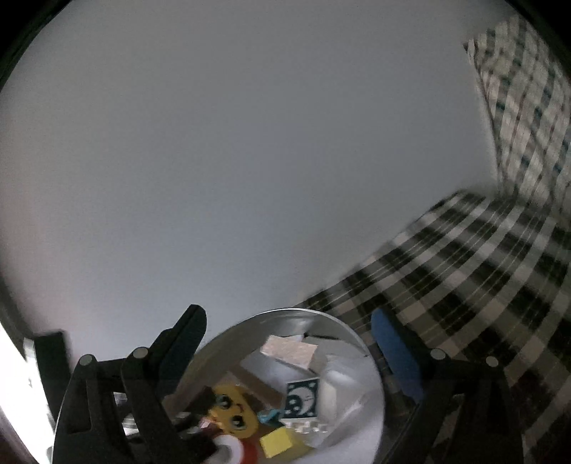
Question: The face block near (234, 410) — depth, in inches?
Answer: 6.5 in

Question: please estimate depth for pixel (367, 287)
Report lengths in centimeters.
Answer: 29.6 cm

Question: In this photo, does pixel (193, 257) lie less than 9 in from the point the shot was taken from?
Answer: No

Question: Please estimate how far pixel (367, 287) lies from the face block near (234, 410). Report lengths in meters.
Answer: 0.235 m

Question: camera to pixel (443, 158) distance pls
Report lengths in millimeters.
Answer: 306 mm

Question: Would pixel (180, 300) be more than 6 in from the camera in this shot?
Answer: Yes

